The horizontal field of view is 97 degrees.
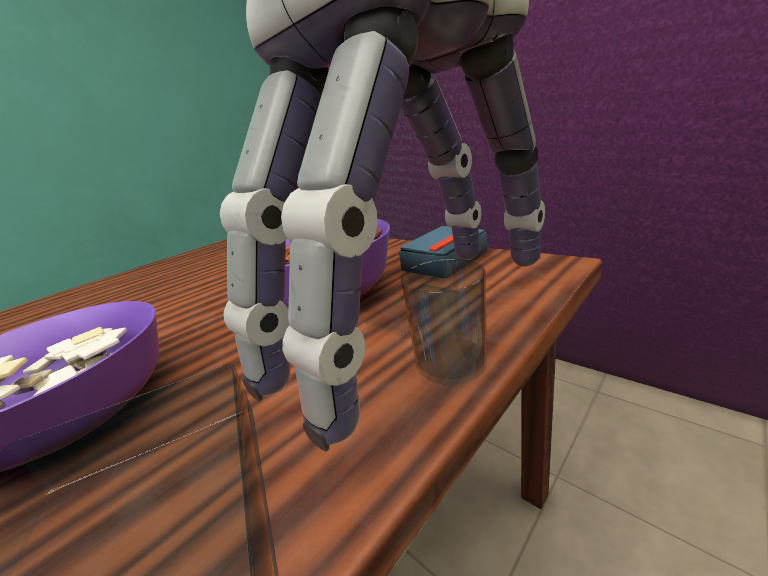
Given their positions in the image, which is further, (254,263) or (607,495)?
(607,495)

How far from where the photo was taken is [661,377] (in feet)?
4.205

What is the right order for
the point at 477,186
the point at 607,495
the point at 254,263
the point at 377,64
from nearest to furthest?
the point at 377,64, the point at 254,263, the point at 607,495, the point at 477,186

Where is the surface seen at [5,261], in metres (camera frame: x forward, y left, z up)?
(1.268, 1.413, 0.099)

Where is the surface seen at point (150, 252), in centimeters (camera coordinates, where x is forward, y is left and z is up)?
(159.4, 109.6, 16.7)

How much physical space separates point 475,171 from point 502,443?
1.077 m

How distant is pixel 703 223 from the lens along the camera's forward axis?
1029 mm

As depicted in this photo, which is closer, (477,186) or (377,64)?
(377,64)

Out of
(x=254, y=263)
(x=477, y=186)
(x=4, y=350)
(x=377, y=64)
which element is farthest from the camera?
(x=477, y=186)

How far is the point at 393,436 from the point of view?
14.30 inches

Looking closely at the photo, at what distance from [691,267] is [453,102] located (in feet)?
3.397

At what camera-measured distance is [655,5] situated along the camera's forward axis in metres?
0.918

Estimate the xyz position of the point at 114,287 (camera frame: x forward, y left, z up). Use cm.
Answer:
(106.4, 84.4, 0.2)

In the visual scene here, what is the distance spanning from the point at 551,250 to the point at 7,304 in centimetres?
211.7

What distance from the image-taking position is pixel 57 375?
0.446m

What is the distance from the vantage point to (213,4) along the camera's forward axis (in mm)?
1609

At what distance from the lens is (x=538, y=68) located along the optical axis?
1.154 meters

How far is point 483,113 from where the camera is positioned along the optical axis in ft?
0.738

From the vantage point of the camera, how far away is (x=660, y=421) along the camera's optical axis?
1.175m

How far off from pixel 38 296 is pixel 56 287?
0.206 feet

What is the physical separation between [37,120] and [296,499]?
1.744 metres

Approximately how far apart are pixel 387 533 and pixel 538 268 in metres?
0.567

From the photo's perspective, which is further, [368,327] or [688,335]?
[688,335]
